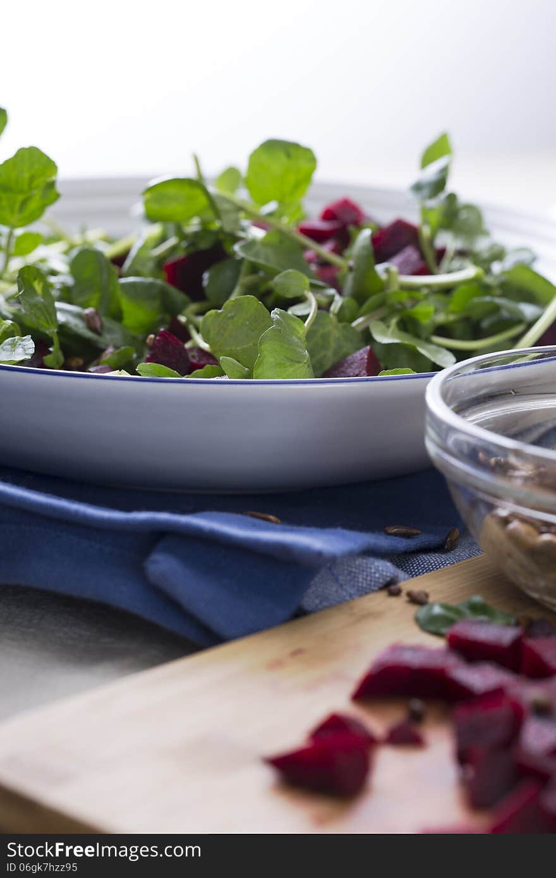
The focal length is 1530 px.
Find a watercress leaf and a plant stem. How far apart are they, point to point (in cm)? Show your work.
Watercress leaf: at (412, 342), depth ≈ 42.3 cm
Plant stem: at (479, 342), depth ≈ 44.8 cm
Difference across the image ≈ 2.2 cm
Depth difference = 44.8 − 42.3 = 2.5 cm
Total distance = √(difference across the image² + depth difference²) = √(2.2² + 2.5²) = 3.3 cm
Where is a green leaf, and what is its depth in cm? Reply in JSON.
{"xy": [457, 612], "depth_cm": 34.3}
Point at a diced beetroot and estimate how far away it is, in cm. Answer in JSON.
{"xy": [409, 673], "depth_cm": 31.5}
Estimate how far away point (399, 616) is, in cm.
34.6
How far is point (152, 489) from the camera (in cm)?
40.0
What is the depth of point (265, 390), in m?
0.371
